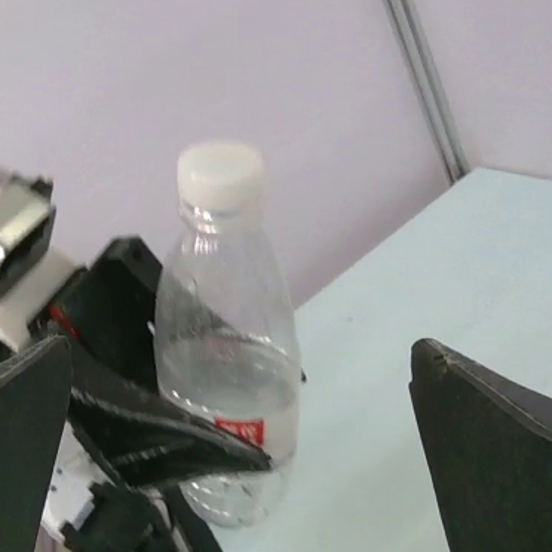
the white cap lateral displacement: Left 8 mm
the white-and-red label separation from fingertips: 128 mm
